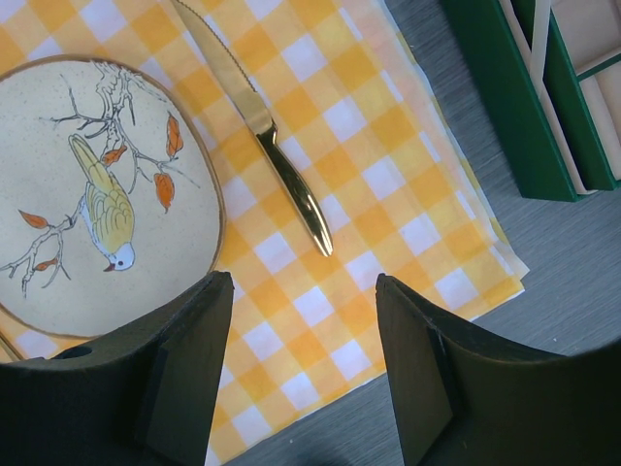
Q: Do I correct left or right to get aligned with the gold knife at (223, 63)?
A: left
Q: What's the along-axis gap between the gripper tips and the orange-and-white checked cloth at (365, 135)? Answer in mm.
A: ~155 millimetres
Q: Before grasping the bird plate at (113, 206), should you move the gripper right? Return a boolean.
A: false
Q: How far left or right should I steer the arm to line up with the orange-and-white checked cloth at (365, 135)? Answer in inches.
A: 1.8 inches to the right
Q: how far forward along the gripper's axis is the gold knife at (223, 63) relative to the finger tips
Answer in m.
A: ~0.189 metres
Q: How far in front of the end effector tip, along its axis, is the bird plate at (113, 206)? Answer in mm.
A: ~116 millimetres
